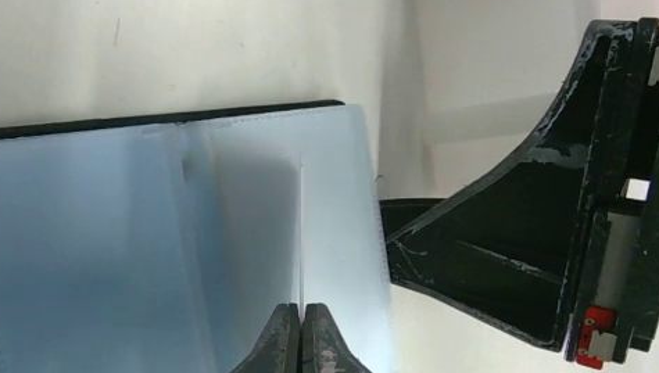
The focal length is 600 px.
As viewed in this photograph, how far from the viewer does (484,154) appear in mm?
261

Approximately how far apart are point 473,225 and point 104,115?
12.6 cm

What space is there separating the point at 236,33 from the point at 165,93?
0.119 feet

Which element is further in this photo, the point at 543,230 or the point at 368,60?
the point at 368,60

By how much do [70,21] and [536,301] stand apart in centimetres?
16.4

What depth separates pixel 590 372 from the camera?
433mm

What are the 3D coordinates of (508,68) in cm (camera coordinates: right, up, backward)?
(7.1, 4.7, -24.7)

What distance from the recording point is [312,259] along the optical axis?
0.613 feet

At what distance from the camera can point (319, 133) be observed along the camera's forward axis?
0.201 meters

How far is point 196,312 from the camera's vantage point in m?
0.164

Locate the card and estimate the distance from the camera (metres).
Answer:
(301, 219), 0.187 metres

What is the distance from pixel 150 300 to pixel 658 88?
0.146 m

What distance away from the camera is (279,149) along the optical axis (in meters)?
0.191

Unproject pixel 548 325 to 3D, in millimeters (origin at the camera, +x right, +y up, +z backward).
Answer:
(71, -45, -194)

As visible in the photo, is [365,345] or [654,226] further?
[365,345]

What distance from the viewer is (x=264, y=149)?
0.616 ft

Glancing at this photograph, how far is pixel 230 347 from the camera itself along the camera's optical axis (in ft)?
0.568

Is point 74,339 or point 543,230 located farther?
point 543,230
